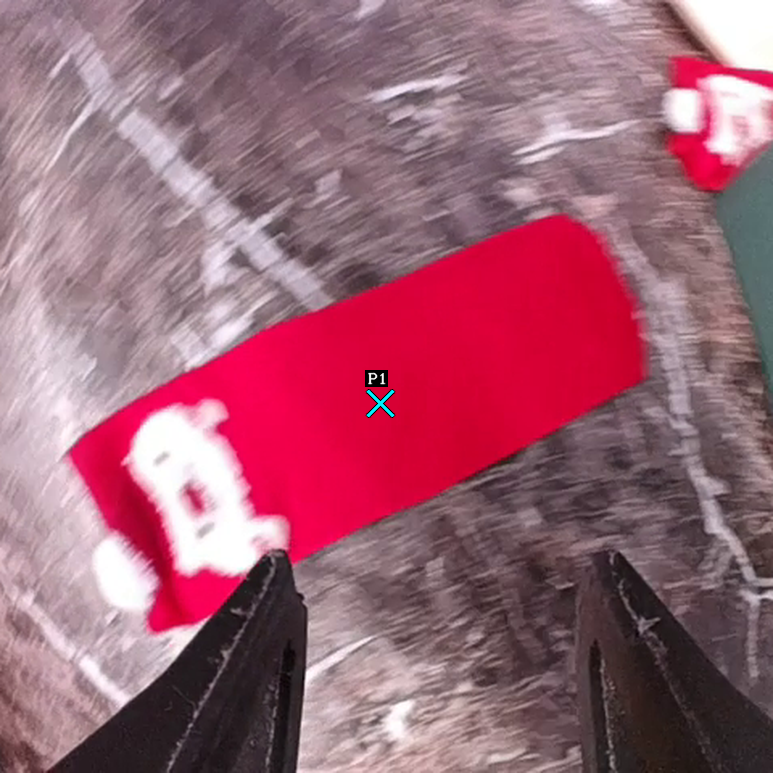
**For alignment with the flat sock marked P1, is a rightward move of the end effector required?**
No.

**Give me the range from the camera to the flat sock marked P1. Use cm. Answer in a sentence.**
The image puts the flat sock marked P1 at a depth of 19.7 centimeters.

